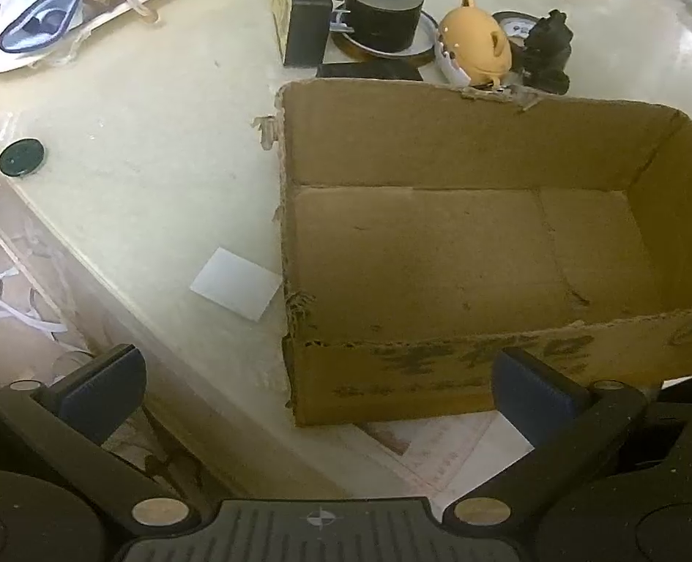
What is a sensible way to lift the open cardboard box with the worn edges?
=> Support it from underneath rather than pulling on its worn edges, which could tear.
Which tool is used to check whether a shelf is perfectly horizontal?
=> A spirit level
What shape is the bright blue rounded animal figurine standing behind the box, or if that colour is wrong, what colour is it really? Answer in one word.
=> Orange
closer to camera: the black disc at <23, 156> or the black cylinder at <384, 8>?
=> black disc
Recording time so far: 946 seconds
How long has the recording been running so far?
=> The recording has been running for 946 seconds.
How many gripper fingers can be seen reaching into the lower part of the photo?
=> Two gripper fingers can be seen.
